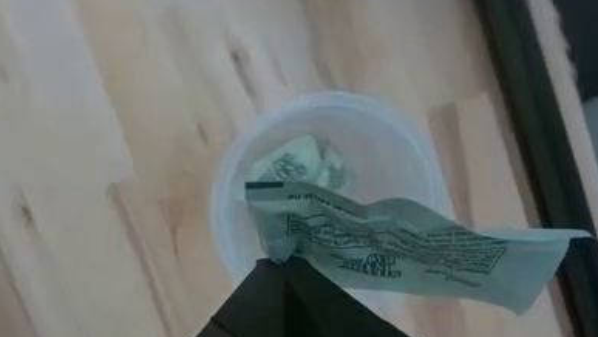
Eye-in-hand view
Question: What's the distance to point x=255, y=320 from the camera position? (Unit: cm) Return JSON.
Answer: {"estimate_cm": 7.4}

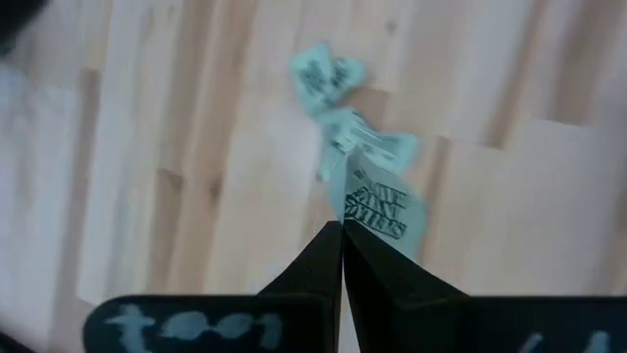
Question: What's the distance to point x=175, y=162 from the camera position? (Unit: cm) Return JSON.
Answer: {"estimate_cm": 32.3}

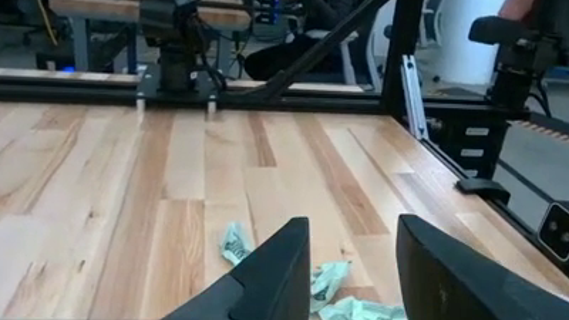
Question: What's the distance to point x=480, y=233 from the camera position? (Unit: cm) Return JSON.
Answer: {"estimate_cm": 46.6}

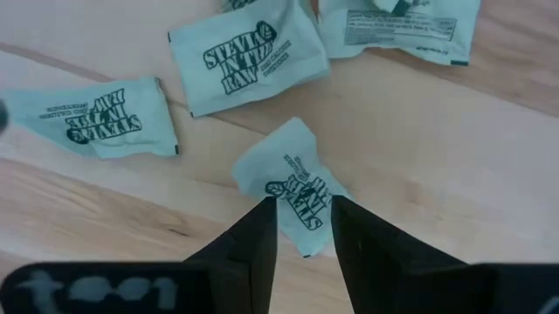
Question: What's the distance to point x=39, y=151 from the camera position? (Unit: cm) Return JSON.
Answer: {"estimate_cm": 12.2}

